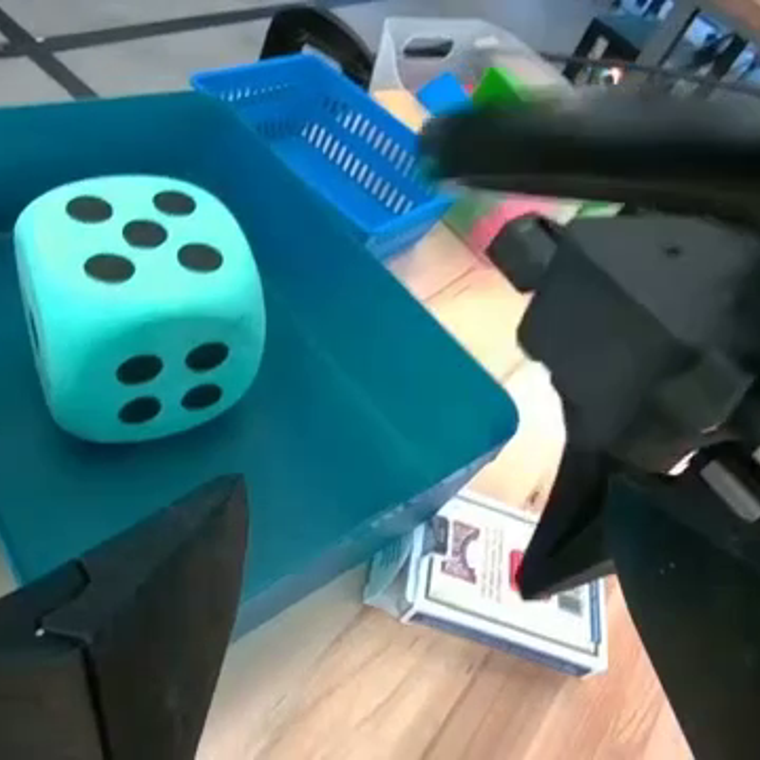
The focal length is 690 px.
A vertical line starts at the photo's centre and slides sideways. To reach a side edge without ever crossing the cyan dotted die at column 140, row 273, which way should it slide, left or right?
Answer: Right
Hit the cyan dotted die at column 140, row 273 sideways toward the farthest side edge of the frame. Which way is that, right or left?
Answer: Right
